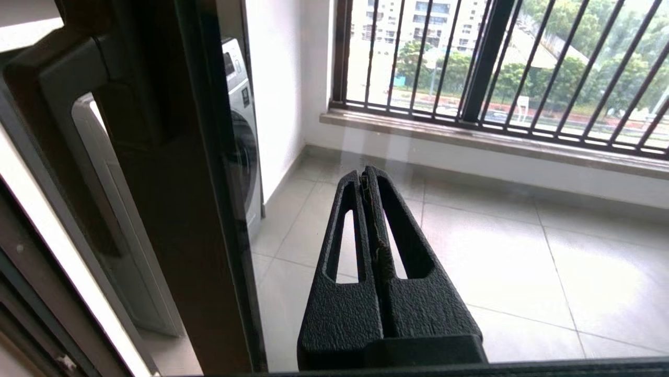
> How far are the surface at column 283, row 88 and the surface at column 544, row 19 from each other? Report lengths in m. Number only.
1.17
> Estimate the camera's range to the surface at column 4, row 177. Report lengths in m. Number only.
0.47
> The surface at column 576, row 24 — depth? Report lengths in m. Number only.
1.42
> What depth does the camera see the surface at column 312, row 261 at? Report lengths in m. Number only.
1.35
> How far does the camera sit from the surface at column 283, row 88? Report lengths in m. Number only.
1.45
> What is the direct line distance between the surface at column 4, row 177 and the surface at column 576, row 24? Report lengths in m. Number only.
1.91
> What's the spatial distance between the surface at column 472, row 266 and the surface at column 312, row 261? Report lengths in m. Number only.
0.65
